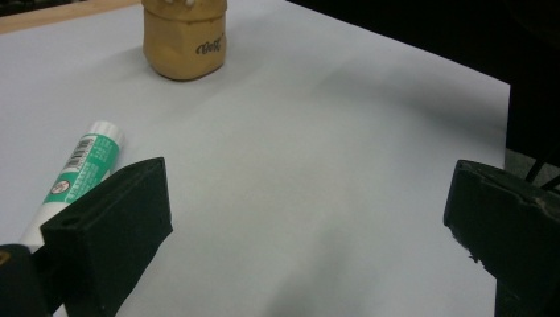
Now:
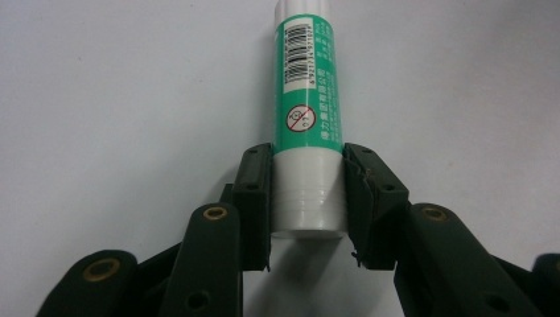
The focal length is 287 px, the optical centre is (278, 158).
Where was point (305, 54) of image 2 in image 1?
[82, 154]
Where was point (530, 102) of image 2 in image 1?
[235, 187]
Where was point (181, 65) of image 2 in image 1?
[16, 159]
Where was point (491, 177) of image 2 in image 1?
[194, 228]
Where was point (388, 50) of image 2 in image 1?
[162, 156]
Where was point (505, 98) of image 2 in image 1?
[222, 185]
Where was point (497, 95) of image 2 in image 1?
[218, 183]
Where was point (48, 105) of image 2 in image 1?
out of view
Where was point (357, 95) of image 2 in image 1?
hidden
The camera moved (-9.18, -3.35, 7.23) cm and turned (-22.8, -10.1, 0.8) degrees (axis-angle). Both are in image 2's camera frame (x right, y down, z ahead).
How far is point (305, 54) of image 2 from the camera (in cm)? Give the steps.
Match in image 1: (82, 154)
Lens distortion: small
With the camera's turn undone = (82, 154) rotated by (22.8, 10.1, -0.8) degrees = (136, 42)
Shift in x = 136 − 305 = -169 px
Pixels from centre = 136 − 278 = -142 px
Depth = (focal length × move right − pixels from centre × move ahead) ÷ shift = (287 × (-9.18) − (-142) × 7.23) ÷ (-169) = (-2634.66 − (-1026.66)) ÷ (-169) = -1608 ÷ (-169) = 9.5 cm
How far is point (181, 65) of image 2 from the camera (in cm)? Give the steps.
Match in image 1: (16, 159)
Lens distortion: small
With the camera's turn undone = (16, 159) rotated by (22.8, 10.1, -0.8) degrees = (81, 50)
Shift in x = 81 − 181 = -100 px
Pixels from centre = 81 − 278 = -197 px
Depth = (focal length × move right − pixels from centre × move ahead) ÷ shift = (287 × (-9.18) − (-197) × 7.23) ÷ (-100) = (-2634.66 − (-1424.31)) ÷ (-100) = -1210.35 ÷ (-100) = 12.1 cm
